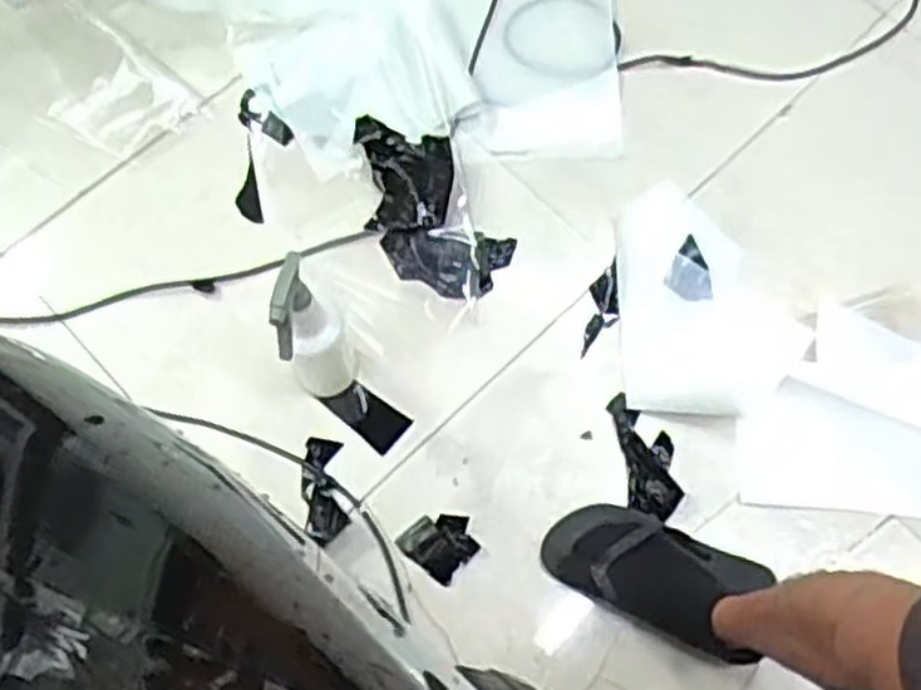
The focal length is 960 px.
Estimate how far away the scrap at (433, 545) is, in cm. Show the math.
Edges: (468, 516), (422, 568)
Real size ~ 8.8 cm
Size in the image = sqrt((468 - 422)**2 + (568 - 516)**2) = 69 px
Distance from the camera = focal length * real size / size in the image = 960 * 8.8 / 69 = 122.4 cm
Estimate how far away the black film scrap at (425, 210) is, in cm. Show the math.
Edges: (363, 116), (482, 296)
Real size ~ 30.6 cm
Size in the image = sqrt((482 - 363)**2 + (296 - 116)**2) = 216 px
Distance from the camera = focal length * real size / size in the image = 960 * 30.6 / 216 = 136.0 cm
